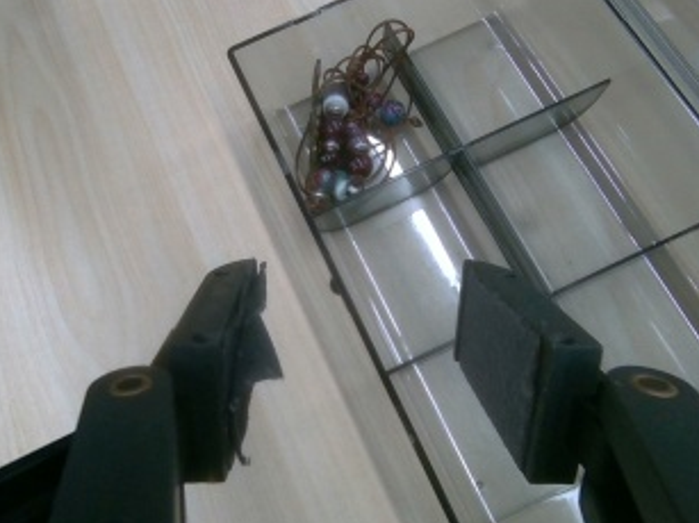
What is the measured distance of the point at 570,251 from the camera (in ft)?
0.622

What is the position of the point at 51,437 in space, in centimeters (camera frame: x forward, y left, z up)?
(17.9, 11.3, -6.7)

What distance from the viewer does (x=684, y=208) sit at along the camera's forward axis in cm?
19.3

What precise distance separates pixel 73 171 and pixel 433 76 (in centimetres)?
15.8

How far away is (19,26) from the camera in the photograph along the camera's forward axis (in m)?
0.222

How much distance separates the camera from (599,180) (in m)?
0.196

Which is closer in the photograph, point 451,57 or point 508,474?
point 508,474

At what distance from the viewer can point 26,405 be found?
181 mm

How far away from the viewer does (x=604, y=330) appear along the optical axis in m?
0.183

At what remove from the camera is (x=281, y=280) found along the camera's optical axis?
19.1 cm

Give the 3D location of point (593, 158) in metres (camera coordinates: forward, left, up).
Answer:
(0.198, -0.093, 0.040)

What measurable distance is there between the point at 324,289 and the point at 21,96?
165 millimetres

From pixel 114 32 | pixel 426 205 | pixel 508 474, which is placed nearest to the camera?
pixel 508 474

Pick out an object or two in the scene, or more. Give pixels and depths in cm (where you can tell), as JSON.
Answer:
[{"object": "bare table", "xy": [60, 162], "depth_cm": 20.5}, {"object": "clear compartment box", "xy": [333, 274]}]

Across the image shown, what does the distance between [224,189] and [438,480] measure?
13.5cm

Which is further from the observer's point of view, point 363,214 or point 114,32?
point 114,32

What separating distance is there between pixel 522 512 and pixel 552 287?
7.9 centimetres

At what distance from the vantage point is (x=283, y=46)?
17.4cm
